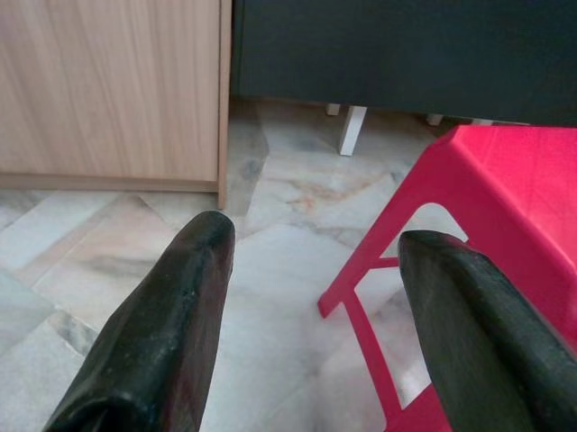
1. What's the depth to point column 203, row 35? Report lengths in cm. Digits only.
59.8
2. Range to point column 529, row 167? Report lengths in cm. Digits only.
39.5
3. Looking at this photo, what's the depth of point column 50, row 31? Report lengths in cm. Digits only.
56.6
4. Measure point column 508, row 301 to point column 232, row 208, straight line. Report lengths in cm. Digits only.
85.9
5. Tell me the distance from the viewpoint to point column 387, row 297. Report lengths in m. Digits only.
0.787
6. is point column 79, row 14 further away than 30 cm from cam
Yes.
